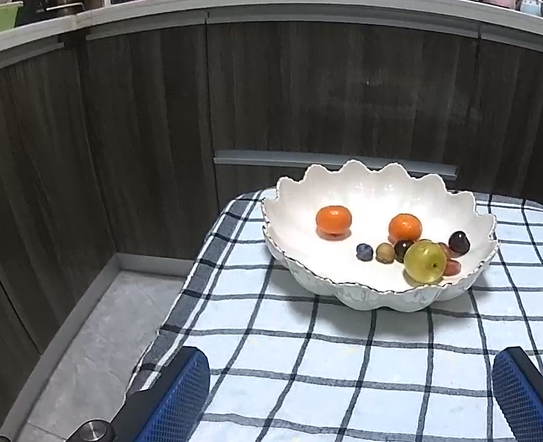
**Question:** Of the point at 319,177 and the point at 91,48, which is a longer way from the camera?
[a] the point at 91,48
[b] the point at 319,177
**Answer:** [a] the point at 91,48

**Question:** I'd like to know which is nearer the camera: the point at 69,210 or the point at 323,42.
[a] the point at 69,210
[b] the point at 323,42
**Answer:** [b] the point at 323,42

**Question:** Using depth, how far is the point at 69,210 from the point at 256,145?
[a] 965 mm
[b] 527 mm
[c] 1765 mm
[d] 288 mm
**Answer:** [b] 527 mm

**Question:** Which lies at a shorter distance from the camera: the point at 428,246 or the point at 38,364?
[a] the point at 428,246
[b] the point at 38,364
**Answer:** [a] the point at 428,246

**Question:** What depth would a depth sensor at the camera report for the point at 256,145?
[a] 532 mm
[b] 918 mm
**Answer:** [b] 918 mm

